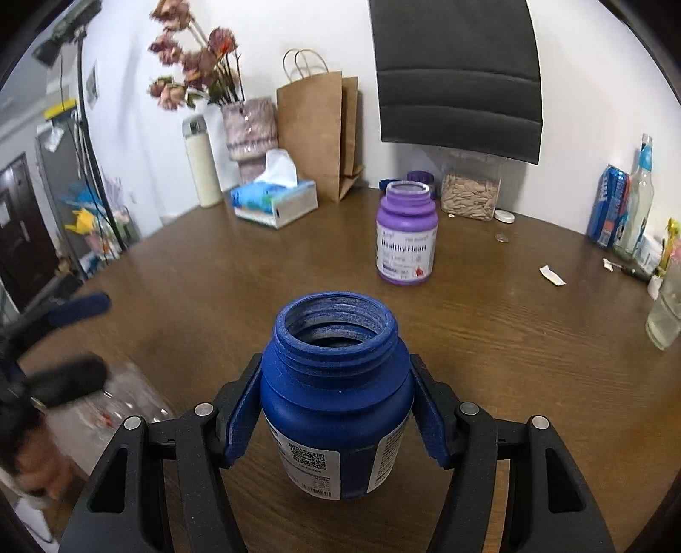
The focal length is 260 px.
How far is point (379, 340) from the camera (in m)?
0.08
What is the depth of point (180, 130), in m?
0.71
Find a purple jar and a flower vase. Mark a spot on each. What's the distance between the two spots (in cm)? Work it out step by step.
Purple jar: at (407, 214), depth ≈ 22.4 cm
Flower vase: at (249, 121), depth ≈ 46.8 cm
Difference in the image plane ≈ 39.6 cm
Depth difference = 46.8 - 22.4 = 24.4 cm
Straight-line distance = √(difference in the image plane² + depth difference²) = √(39.6² + 24.4²) = 46.5 cm
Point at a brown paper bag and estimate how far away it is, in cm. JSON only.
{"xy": [318, 106], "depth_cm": 41.4}
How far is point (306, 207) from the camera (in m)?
0.44
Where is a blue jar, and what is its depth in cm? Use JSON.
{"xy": [336, 389], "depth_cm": 7.7}
